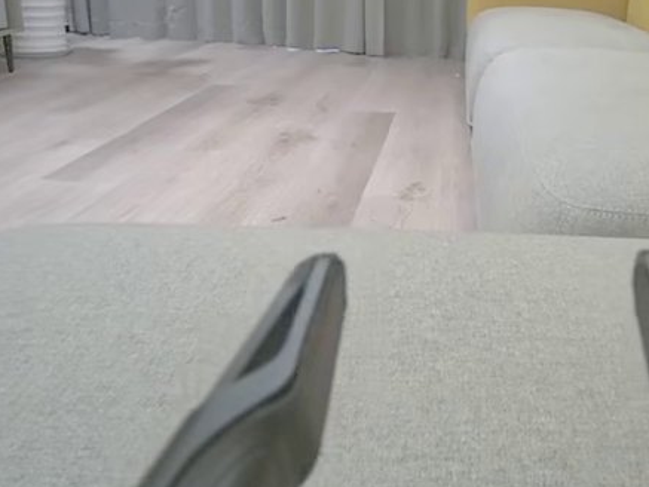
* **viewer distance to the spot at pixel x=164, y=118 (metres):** 2.400
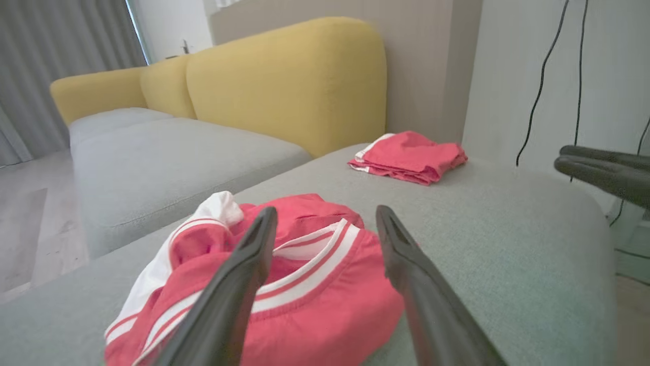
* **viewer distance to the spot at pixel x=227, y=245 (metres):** 0.191
